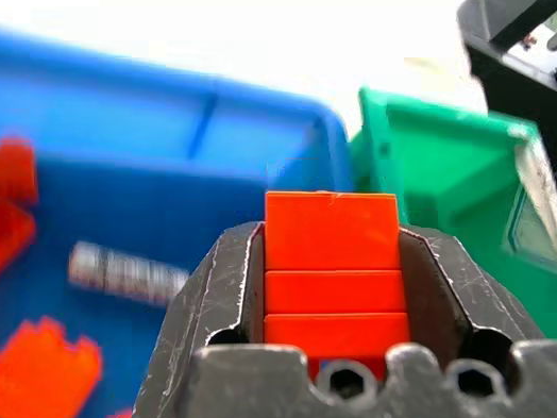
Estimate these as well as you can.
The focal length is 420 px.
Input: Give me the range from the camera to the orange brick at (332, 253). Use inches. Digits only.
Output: 3.5
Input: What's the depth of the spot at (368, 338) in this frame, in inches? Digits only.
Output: 3.2
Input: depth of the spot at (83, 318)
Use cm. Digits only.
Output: 16.8
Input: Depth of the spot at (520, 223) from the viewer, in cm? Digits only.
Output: 23.4
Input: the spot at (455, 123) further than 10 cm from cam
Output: Yes
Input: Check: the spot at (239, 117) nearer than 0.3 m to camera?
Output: Yes
